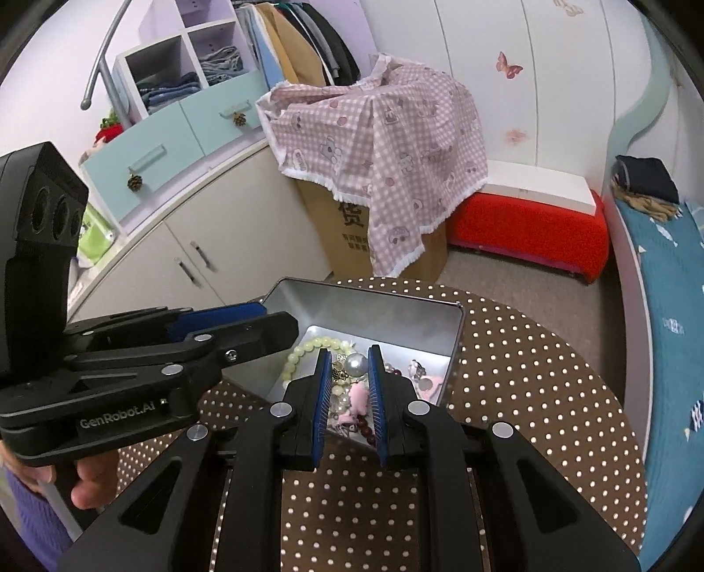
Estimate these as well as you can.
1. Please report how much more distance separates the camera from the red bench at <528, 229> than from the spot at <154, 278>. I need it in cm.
27.8 cm
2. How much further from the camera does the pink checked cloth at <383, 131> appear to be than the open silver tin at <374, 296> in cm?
42.3 cm
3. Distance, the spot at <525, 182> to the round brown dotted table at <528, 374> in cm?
108.6 cm
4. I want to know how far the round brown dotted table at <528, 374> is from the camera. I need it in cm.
16.6 cm
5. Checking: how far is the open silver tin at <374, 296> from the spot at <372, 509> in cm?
14.7 cm
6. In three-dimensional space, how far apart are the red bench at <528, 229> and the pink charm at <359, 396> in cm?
110.6 cm
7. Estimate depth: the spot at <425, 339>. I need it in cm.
19.3 cm
